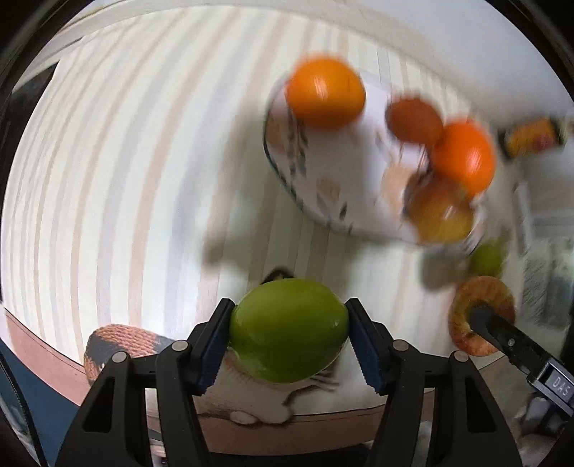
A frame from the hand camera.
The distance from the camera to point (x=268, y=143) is 171 mm.
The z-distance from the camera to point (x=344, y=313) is 97 mm.
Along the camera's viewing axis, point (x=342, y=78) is 123 mm out.
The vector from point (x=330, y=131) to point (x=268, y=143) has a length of 57 mm.
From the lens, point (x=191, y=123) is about 157 mm away.
